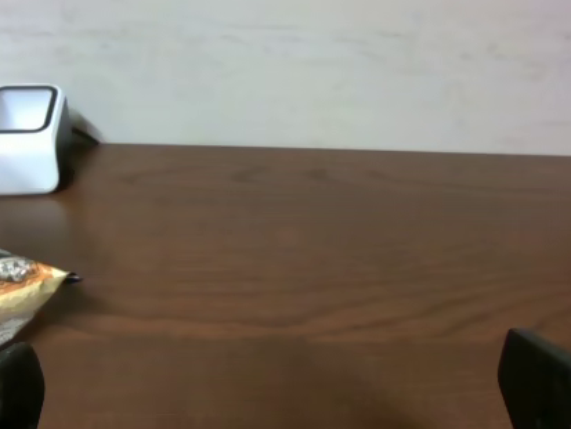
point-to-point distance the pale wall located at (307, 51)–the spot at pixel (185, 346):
0.382 metres.
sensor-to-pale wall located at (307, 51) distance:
0.539 metres.
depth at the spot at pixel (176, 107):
0.564 metres.
